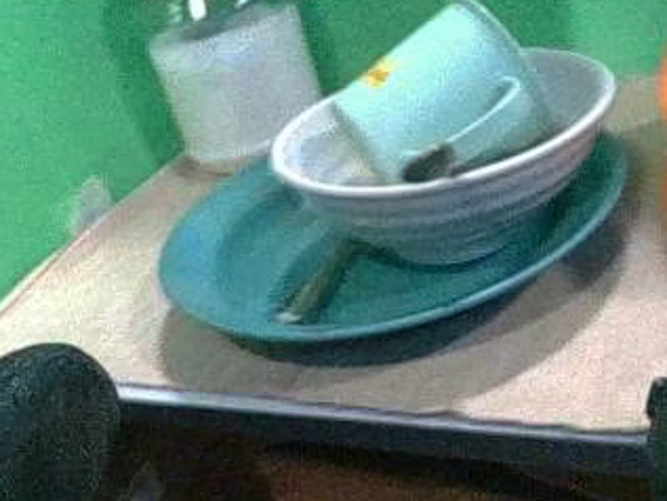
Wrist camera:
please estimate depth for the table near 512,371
about 0.34 m
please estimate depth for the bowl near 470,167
about 0.36 m
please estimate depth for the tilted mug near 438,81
about 0.39 m
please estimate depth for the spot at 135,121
about 0.60 m
